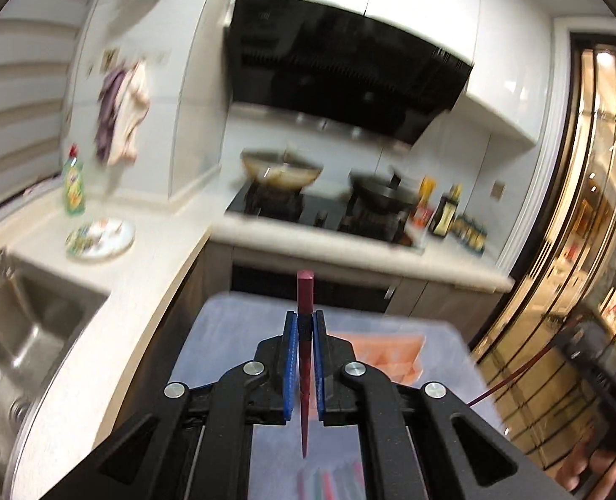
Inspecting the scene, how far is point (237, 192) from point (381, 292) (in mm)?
708

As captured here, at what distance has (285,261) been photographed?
83.5 cm

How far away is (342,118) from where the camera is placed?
42.20 inches

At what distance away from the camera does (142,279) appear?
467 mm

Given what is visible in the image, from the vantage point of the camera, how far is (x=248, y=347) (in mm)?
487

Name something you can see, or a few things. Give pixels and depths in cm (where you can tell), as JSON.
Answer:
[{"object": "sink", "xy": [22, 327]}, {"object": "patterned plate", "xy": [100, 238], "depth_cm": 51.6}, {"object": "orange tray", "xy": [388, 352], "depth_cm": 39.7}, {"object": "green soap bottle", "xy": [74, 184]}, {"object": "dark red chopstick", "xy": [305, 297], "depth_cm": 11.0}]

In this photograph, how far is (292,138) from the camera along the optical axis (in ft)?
3.899

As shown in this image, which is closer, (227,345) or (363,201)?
(227,345)

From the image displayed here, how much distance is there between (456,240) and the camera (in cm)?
125.8

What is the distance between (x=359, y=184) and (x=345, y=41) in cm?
56.3

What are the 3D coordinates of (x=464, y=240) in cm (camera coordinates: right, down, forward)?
(85.5, -5.0, 122.8)

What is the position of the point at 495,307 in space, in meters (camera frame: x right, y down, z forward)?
(0.958, 0.292, 1.045)

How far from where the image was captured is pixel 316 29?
25.41 inches

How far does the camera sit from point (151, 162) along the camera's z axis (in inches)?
25.53

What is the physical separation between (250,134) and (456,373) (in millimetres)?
1273

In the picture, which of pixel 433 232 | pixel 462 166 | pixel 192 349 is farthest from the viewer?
pixel 462 166

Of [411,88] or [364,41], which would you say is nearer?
[364,41]

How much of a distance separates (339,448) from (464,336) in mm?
1117
